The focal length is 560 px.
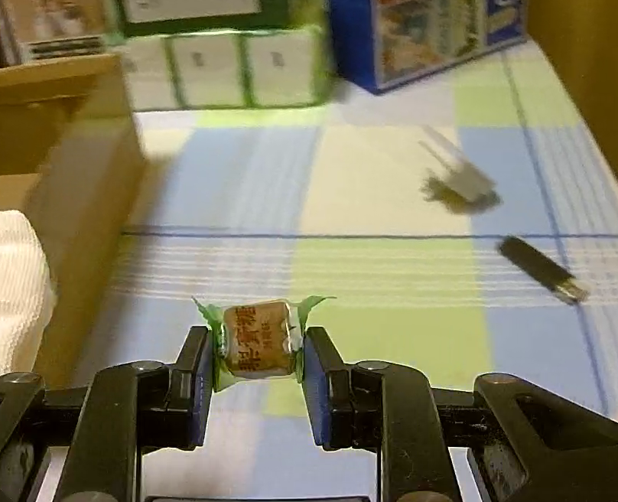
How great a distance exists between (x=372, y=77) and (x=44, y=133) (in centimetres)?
37.3

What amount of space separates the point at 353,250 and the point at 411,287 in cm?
6.1

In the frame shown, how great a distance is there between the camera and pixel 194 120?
0.645 metres

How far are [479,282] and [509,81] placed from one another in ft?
1.147

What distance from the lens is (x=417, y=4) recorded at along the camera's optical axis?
60.9 centimetres

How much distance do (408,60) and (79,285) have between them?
17.95 inches

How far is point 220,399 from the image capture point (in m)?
0.369

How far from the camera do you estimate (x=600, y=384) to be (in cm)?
34.9

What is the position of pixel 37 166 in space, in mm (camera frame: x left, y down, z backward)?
(298, -90, -574)

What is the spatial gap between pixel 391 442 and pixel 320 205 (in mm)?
444

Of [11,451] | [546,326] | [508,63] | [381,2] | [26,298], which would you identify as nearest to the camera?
[11,451]

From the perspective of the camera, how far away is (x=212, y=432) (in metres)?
0.349

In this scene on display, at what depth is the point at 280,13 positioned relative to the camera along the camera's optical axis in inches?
22.73

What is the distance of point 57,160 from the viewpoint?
1.189ft

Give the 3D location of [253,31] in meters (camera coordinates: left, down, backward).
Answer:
(0.058, -0.238, -0.590)

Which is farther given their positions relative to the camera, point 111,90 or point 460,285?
point 111,90

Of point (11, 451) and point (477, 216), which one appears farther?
point (477, 216)

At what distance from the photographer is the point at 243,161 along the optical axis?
573 millimetres

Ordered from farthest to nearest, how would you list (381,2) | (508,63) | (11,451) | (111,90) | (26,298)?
(508,63), (381,2), (111,90), (26,298), (11,451)

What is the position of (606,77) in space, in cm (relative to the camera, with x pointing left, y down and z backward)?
(-49.7, -27.2, -82.1)

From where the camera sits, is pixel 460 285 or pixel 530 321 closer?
pixel 530 321

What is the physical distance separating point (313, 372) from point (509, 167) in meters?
0.474

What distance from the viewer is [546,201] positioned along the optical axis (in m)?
0.494
